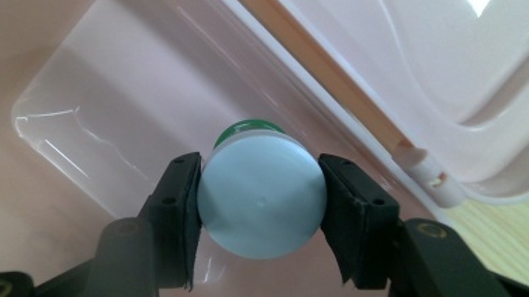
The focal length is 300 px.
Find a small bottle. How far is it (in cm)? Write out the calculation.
Location: (263, 197)
Edge pixels: (233, 252), (291, 136)
Size in the image = sqrt((291 - 233)^2 + (252 - 136)^2) = 130 px
Physical size: about 3.9 cm
Distance from the camera = focal length * physical size / size in the image = 300 * 3.9 / 130 = 9.0 cm
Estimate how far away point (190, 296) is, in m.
0.252
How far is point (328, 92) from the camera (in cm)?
9.5
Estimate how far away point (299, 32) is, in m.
0.092
